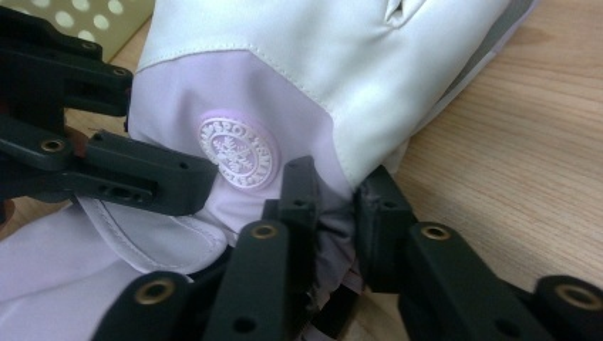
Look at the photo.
<question>Depth from the camera, the round embossed badge as reference: is the pale green perforated basket at (x=103, y=22) closer or farther?</question>
<answer>farther</answer>
<question>Take the round embossed badge as the reference point: in the frame, is the glove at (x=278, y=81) up or down from it?</question>
<answer>up</answer>
<question>Across the image, toward the pale green perforated basket at (x=103, y=22), which way does the glove need to go? Left or right?</question>
<answer>left</answer>
<question>In the photo, does the round embossed badge lie right or left of the pale green perforated basket at (x=103, y=22)?</question>
<answer>right</answer>
<question>Toward the pale green perforated basket at (x=103, y=22), does the round embossed badge need to move up or down in the image?</question>
<answer>up</answer>
<question>Answer farther or closer: relative to the camera, which way must the pale green perforated basket at (x=103, y=22) move to reach the glove?</question>
<answer>closer</answer>
